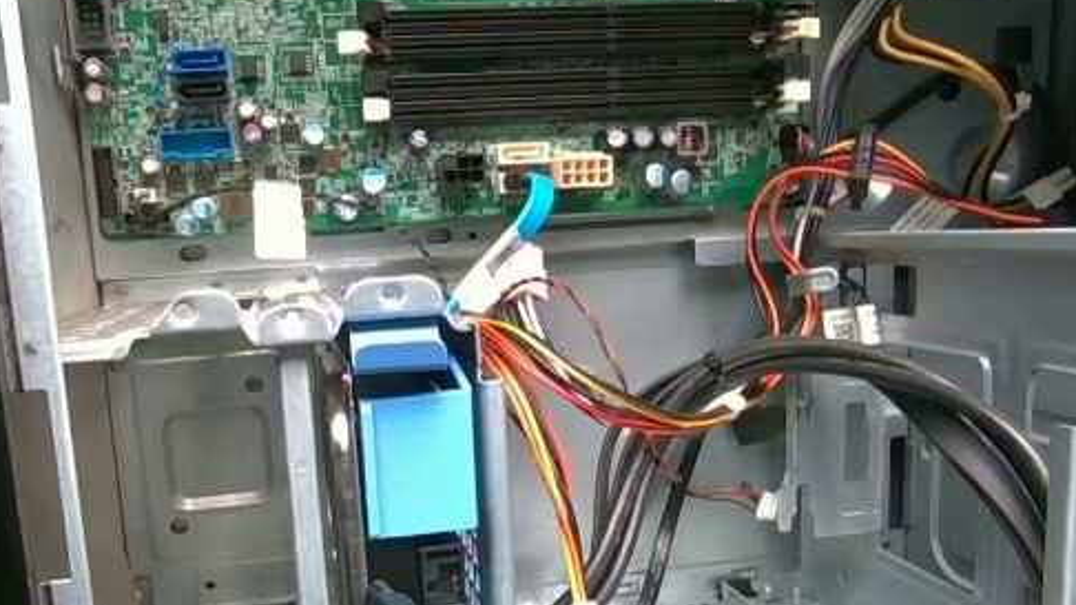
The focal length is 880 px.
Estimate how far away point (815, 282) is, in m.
0.291
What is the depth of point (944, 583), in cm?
26.6
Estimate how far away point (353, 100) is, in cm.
29.0
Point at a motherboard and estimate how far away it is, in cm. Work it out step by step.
Pixel: (390, 18)
Edge pixels: (73, 33), (801, 7)
Span in the image = sqrt((801 - 73)**2 + (33 - 7)**2) = 728 px
True span ~ 24.2 cm
Distance from the camera = focal length * true span / span in the image = 880 * 24.2 / 728 = 29.3 cm
